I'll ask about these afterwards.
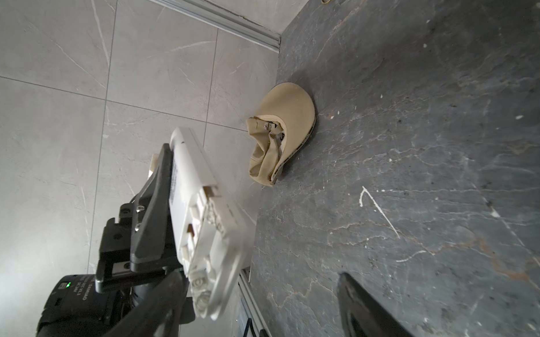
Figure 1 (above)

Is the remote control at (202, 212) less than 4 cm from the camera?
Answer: Nope
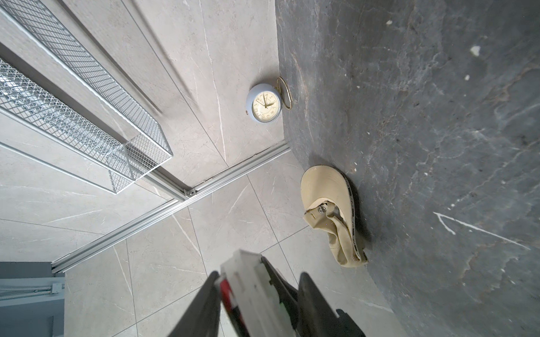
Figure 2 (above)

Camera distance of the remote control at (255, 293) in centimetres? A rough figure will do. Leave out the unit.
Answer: 7
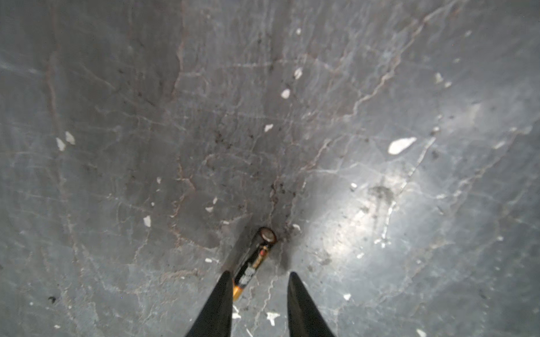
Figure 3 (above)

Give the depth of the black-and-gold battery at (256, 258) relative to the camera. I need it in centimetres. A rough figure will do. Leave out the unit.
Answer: 9
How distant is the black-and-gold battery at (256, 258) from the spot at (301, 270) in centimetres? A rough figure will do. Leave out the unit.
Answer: 3
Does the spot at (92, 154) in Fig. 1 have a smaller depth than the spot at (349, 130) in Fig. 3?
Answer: Nope
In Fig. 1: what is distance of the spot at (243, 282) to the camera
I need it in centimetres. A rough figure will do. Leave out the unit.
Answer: 61
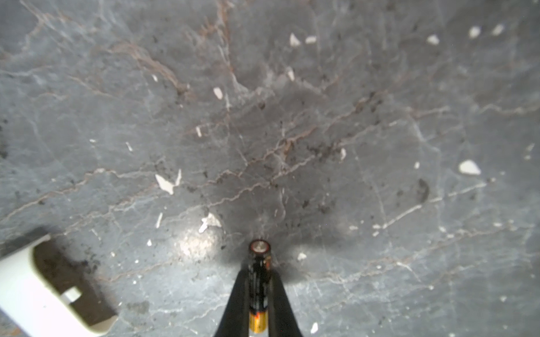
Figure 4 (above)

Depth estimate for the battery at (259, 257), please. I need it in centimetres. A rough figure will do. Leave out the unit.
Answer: 9
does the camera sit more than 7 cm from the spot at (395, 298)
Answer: Yep
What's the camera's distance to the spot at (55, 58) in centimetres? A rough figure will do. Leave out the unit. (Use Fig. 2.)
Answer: 18
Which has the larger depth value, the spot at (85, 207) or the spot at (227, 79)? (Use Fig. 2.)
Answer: spot at (85, 207)
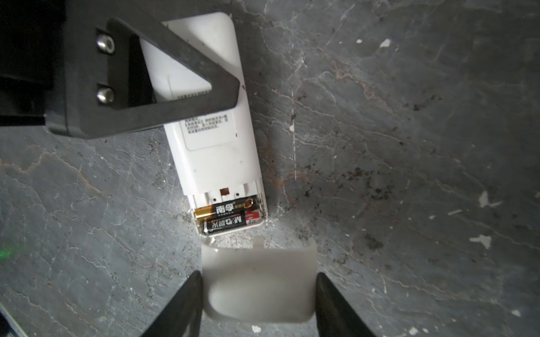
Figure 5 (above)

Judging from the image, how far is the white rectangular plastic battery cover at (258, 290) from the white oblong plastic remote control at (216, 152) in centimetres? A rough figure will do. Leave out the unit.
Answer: 7
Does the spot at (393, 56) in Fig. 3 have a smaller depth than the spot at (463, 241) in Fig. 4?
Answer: Yep
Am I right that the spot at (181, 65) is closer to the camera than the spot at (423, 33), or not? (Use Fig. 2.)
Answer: Nope
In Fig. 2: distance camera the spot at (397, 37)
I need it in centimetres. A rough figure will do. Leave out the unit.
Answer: 17
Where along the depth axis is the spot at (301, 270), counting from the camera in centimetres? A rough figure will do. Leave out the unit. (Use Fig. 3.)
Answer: 10
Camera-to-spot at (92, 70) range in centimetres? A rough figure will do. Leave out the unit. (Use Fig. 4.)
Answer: 7
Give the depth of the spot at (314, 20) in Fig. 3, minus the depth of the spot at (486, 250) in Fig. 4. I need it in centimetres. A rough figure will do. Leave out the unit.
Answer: -3
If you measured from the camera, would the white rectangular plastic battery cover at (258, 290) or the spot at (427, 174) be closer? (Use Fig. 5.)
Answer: white rectangular plastic battery cover at (258, 290)
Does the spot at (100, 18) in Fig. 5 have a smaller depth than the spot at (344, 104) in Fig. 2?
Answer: Yep
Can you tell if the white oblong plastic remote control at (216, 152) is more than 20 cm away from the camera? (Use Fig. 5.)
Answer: Nope
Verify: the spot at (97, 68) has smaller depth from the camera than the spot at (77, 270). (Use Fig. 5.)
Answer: Yep
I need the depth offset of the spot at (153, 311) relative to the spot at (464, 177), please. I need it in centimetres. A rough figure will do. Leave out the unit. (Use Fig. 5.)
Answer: 4
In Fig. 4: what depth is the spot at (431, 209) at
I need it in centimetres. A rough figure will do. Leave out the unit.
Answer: 9
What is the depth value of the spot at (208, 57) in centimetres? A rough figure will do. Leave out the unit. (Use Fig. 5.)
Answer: 11
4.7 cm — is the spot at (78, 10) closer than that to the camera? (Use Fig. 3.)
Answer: Nope
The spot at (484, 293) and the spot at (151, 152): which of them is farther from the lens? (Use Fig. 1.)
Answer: spot at (151, 152)
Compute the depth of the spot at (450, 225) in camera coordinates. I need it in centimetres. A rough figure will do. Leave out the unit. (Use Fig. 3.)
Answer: 8
